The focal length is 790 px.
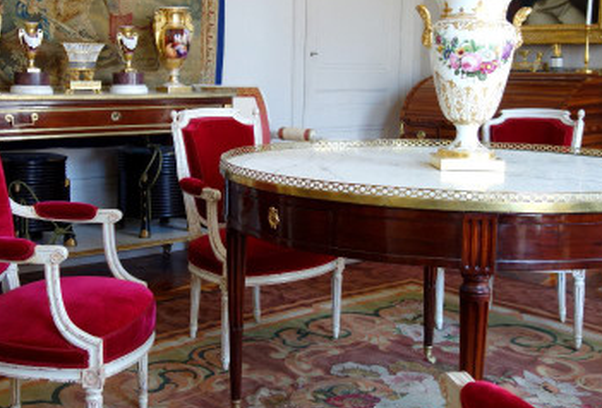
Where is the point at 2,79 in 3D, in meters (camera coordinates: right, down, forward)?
(-1.51, -0.63, 3.91)

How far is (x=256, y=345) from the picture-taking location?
10.3ft

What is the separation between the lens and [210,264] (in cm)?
283

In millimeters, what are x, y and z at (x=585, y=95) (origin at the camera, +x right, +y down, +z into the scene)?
(1596, -613, 4433)

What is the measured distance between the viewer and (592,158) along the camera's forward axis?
2.50 metres

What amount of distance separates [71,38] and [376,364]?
241 cm

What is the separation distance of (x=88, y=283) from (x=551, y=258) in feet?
4.24

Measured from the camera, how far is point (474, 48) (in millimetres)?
1952

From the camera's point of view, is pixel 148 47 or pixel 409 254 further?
pixel 148 47

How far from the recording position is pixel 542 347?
3206mm

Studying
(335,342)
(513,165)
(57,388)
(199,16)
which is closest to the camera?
(513,165)

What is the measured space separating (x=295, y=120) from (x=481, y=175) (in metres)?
3.30

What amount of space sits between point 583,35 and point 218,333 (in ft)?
10.0

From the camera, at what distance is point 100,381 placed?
1955 millimetres

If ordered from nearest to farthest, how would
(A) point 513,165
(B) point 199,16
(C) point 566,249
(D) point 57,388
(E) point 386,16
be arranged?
1. (C) point 566,249
2. (A) point 513,165
3. (D) point 57,388
4. (B) point 199,16
5. (E) point 386,16

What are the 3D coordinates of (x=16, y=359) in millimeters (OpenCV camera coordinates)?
(-703, 383, 1940)

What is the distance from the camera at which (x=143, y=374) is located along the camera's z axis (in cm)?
248

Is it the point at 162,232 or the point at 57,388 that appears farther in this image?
the point at 162,232

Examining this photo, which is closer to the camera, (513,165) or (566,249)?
(566,249)

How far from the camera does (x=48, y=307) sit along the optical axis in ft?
6.80

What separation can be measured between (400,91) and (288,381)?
3.46 meters

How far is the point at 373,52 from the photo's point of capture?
221 inches

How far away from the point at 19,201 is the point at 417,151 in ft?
6.85
